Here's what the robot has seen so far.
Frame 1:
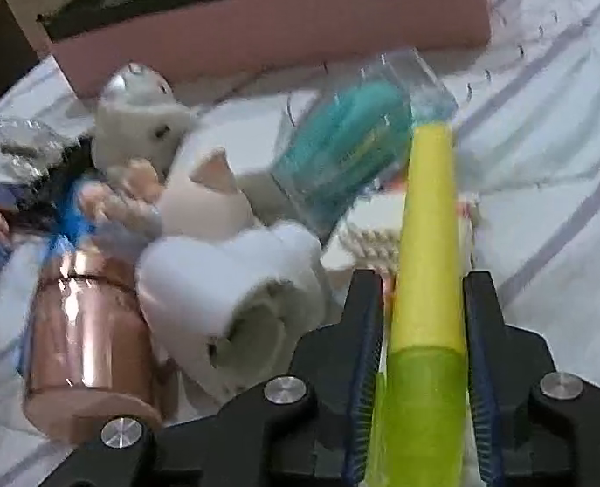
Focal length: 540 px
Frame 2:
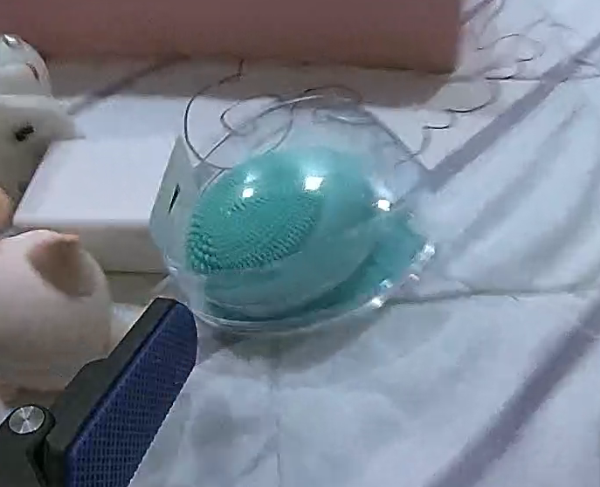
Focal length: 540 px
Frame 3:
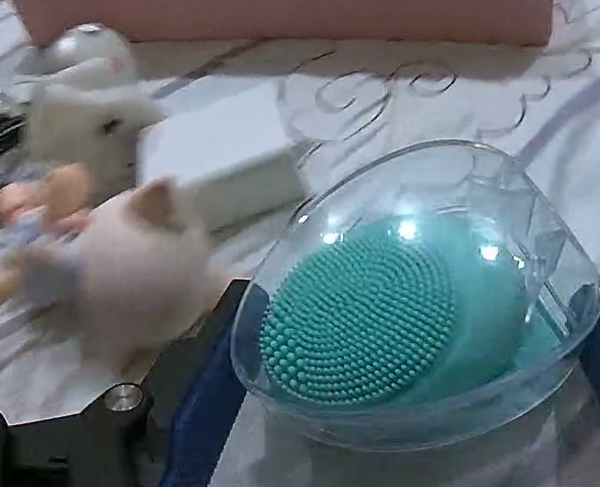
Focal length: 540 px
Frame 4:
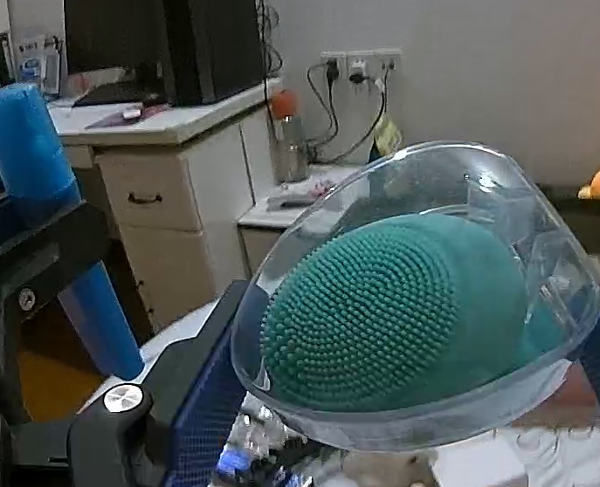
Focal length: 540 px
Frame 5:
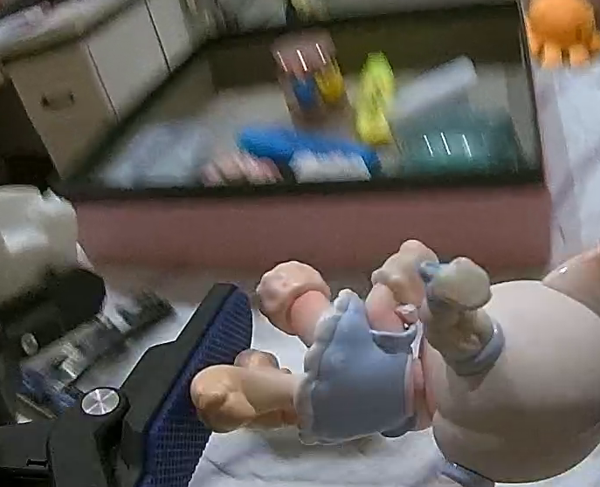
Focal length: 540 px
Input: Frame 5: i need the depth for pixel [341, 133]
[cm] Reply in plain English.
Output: Pixel [341, 133] appears at a camera distance of 36 cm.
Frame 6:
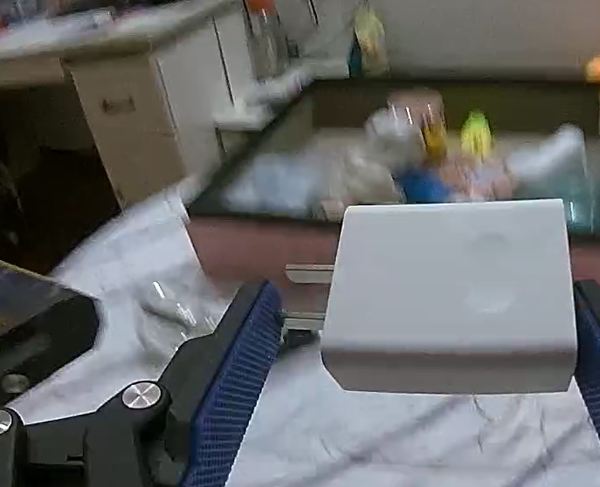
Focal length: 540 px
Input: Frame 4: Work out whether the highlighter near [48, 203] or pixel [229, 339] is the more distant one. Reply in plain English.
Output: From the camera's viewpoint, the farther of the highlighter near [48, 203] and pixel [229, 339] is the highlighter near [48, 203].
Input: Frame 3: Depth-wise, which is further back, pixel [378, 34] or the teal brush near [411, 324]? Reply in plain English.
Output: For pixel [378, 34] versus the teal brush near [411, 324], the deeper object is pixel [378, 34].
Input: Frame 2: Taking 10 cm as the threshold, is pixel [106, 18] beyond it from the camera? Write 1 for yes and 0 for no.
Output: 1
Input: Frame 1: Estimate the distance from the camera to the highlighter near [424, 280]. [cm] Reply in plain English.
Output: Relative to the camera, the highlighter near [424, 280] sits at a depth of 11 cm.
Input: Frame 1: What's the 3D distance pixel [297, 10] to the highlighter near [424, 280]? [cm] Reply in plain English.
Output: Pixel [297, 10] and the highlighter near [424, 280] sit about 19 cm from each other.
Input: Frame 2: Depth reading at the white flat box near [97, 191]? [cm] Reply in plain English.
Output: Seen from the camera, the white flat box near [97, 191] lies at a depth of 15 cm.
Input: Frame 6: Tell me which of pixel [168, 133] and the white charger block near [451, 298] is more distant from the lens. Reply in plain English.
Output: Of pixel [168, 133] and the white charger block near [451, 298], the more distant from the viewpoint is pixel [168, 133].
